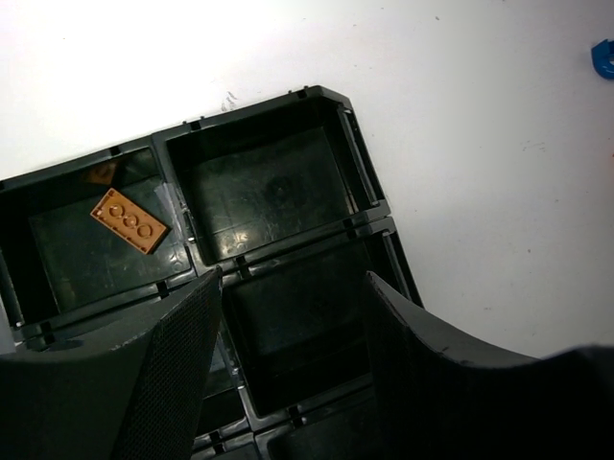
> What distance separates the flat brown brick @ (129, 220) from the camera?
approx. 350 millimetres
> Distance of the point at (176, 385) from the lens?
approx. 100 millimetres
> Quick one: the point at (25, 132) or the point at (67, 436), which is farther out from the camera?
the point at (25, 132)
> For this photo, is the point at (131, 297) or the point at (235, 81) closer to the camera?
the point at (131, 297)
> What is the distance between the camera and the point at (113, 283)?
approx. 354 millimetres
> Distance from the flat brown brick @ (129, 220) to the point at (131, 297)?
approx. 97 millimetres
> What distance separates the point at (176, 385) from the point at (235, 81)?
approx. 342 millimetres
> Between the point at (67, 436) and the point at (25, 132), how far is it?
approx. 400 millimetres
